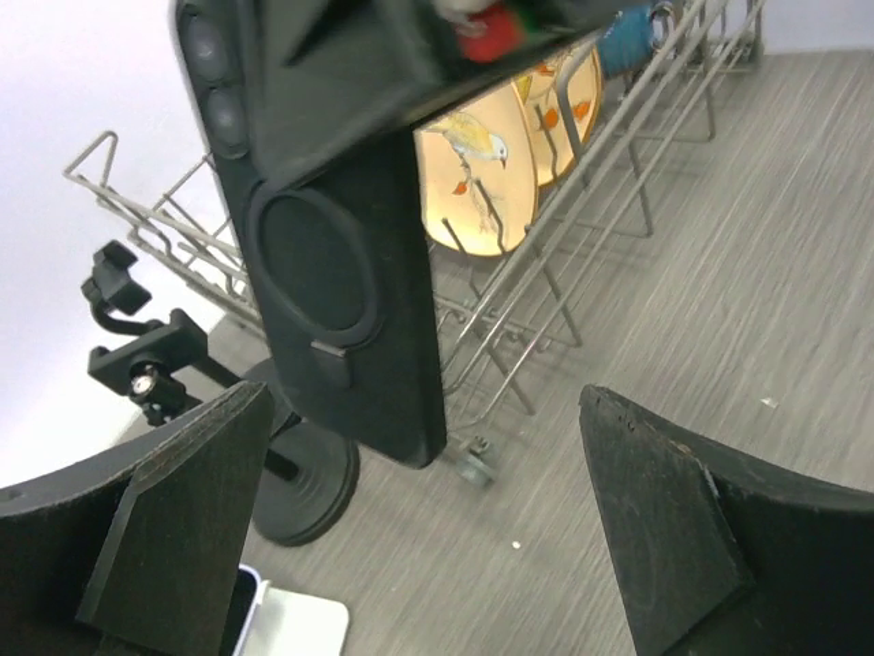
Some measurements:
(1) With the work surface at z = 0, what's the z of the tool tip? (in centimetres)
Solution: approx. 23.8cm
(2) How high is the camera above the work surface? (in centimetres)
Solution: approx. 35.2cm
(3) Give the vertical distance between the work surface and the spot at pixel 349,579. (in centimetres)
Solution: approx. 0.0cm
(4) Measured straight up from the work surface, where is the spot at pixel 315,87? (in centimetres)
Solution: approx. 31.2cm
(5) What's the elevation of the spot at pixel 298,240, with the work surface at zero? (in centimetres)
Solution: approx. 27.4cm
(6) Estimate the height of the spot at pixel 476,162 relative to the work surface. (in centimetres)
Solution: approx. 10.5cm
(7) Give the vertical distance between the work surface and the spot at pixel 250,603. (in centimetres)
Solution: approx. 5.8cm
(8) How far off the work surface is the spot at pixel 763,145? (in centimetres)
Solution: approx. 0.0cm
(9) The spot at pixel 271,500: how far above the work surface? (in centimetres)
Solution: approx. 1.7cm
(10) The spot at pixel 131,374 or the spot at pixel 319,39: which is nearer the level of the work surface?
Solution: the spot at pixel 131,374
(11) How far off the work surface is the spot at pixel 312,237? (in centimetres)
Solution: approx. 27.5cm
